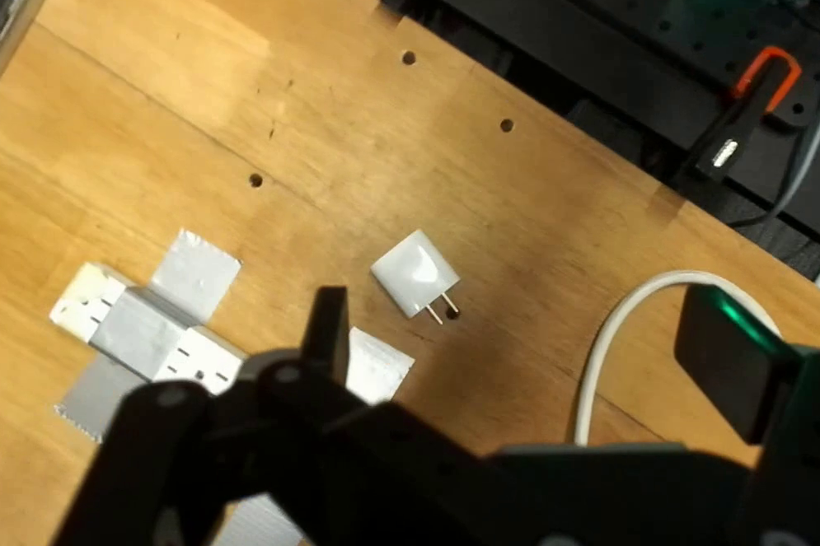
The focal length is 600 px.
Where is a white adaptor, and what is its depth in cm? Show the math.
Position in the image: (414, 272)
Edge pixels: (397, 303), (448, 263)
Span in pixels = √((448 - 397)² + (303 - 263)²) = 65 px
Real span ≈ 4.1 cm
Depth = focal length × real span / span in pixels = 600 × 4.1 / 65 = 37.8 cm
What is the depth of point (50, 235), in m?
0.407
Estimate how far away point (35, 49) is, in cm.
41.3
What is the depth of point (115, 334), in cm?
37.7
